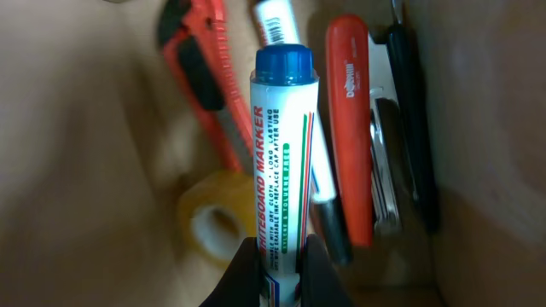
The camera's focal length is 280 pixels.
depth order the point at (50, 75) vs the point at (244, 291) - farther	point at (50, 75)
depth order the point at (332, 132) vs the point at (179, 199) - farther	point at (179, 199)
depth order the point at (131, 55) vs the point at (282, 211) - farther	point at (131, 55)
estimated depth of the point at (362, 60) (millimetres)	107
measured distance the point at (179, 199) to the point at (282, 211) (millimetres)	109
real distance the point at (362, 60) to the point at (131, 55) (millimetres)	111
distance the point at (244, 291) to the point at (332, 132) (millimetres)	80
